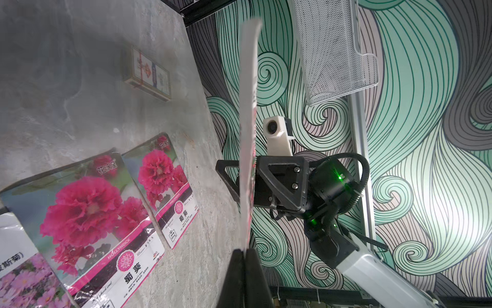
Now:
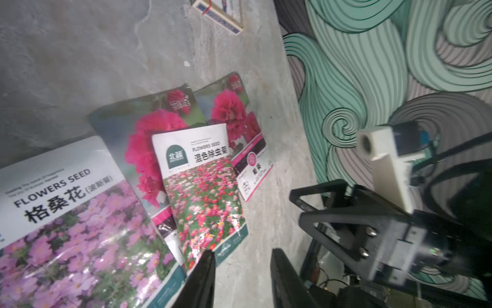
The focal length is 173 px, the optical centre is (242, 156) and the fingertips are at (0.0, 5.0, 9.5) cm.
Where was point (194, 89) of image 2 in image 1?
[122, 152]
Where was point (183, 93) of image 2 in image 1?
[110, 158]
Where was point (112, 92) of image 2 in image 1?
[32, 166]
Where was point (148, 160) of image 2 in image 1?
[69, 228]
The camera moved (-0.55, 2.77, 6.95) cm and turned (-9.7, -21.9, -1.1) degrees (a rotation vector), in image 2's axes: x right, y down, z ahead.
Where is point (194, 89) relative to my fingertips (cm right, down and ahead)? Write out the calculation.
Same point in image 1: (122, 152)
Lens distortion: small, but non-square pixels can throw off triangulation
Depth ≈ 22.9 cm
Right of the camera ≈ -6.5 cm
Down from the camera ≈ -8.3 cm
Offset = (right, down, depth) - fingertips = (-6.5, -8.3, 22.9) - (0.0, 5.0, 9.5) = (-6.5, -13.3, 13.4) cm
Between the fingers? no
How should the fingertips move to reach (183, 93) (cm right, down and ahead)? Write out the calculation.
Same point in image 1: (110, 158)
Lens distortion: small, but non-square pixels can throw off triangulation
Depth ≈ 21.6 cm
Right of the camera ≈ -7.5 cm
Down from the camera ≈ -7.4 cm
Offset = (right, down, depth) - fingertips = (-7.5, -7.4, 21.6) - (0.0, 5.0, 9.5) = (-7.5, -12.4, 12.1) cm
Between the fingers? no
